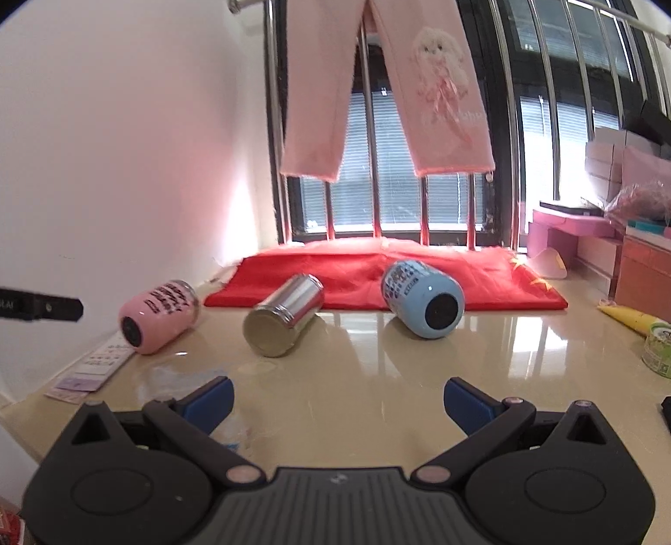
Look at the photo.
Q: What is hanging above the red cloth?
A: pink pants
Q: Quick one: the glossy beige table @ 360,381 or the point at 537,132, which is farther out from the camera?
A: the point at 537,132
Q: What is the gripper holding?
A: nothing
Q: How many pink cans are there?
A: There is one pink can.
